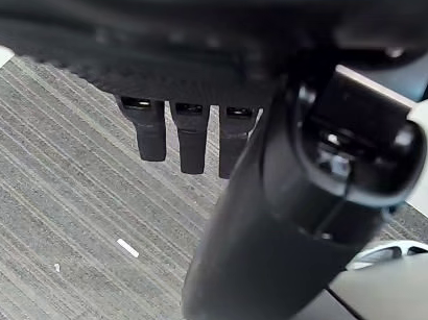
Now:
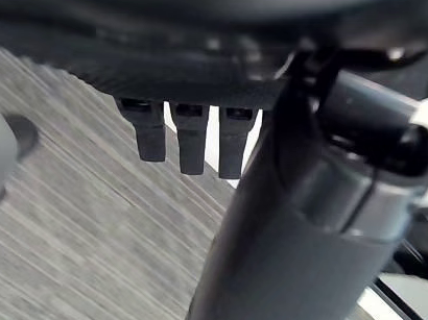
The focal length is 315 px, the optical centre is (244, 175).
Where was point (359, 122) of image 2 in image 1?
on the gripper
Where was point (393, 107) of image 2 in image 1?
on the gripper
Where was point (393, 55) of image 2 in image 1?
on the gripper
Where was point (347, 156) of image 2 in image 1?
on the gripper
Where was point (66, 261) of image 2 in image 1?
hidden
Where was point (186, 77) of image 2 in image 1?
on the gripper
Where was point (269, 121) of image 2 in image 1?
on the gripper
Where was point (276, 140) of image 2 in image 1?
on the gripper
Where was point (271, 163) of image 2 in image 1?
on the gripper
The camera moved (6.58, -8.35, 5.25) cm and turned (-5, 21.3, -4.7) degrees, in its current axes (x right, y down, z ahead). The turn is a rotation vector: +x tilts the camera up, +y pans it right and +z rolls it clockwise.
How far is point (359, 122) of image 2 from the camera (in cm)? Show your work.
Same point in image 1: it moves with the camera, so can't triangulate
Depth by eye ≈ 5.6 cm
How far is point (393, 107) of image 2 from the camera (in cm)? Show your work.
Same point in image 1: it moves with the camera, so can't triangulate
Depth by eye ≈ 5.4 cm
